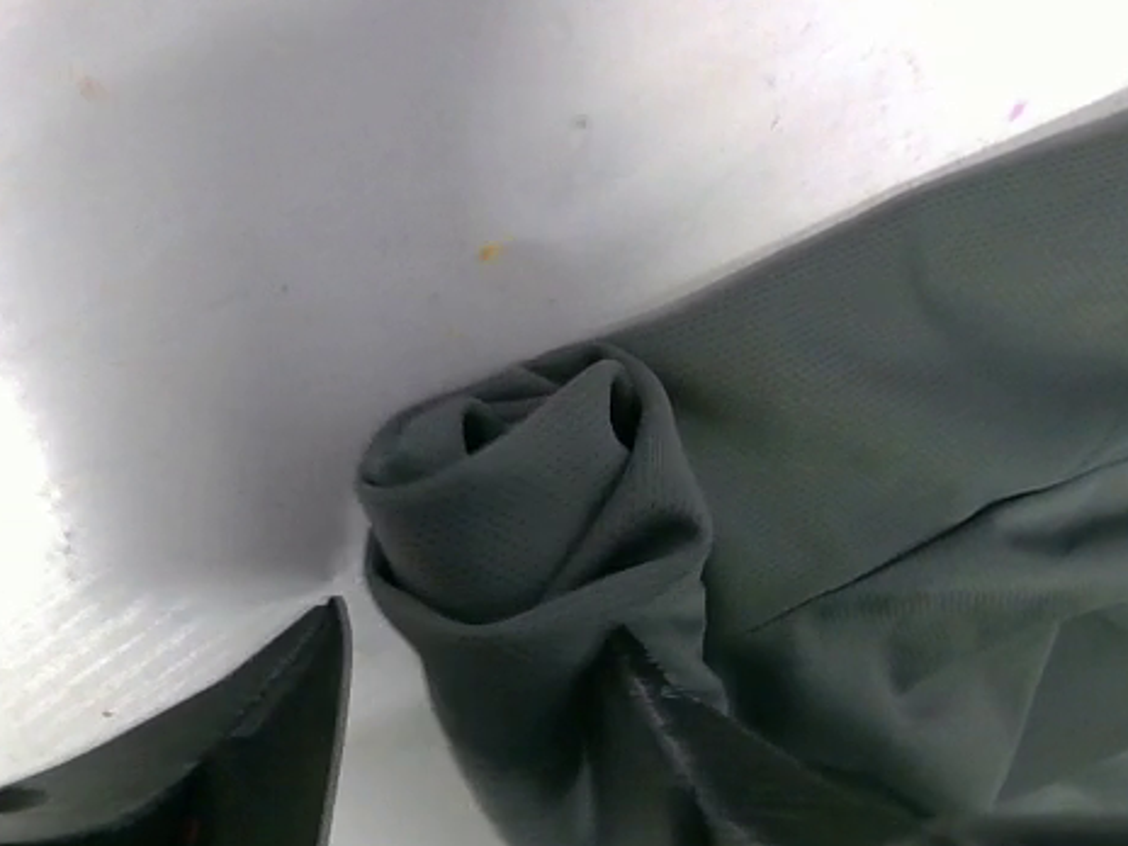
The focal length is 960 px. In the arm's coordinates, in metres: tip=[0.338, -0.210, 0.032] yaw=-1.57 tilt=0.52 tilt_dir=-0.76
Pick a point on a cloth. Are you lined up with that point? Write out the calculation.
Cloth: pixel (888, 489)
Where the gripper would land: (466, 632)
Offset right in the image ≈ 0.086 m
Offset up in the image ≈ 0.005 m
Image right, in the arm's axes = (cos(yaw), sin(yaw)) = (cos(-1.57), sin(-1.57)) = (0.001, -1.000)
Image up, in the arm's axes = (-sin(yaw), cos(yaw)) = (1.000, 0.001)
Move = offset right · image right + offset up · image up = 0.086 · (0.001, -1.000) + 0.005 · (1.000, 0.001) = (0.005, -0.086) m
Target = tip + move = (0.338, -0.210) + (0.005, -0.086) = (0.343, -0.296) m
Length of the move = √(0.005² + (-0.086)²) = 0.086 m
Lined up (within 0.02 m)? 0.086 ≥ 0.02, so no
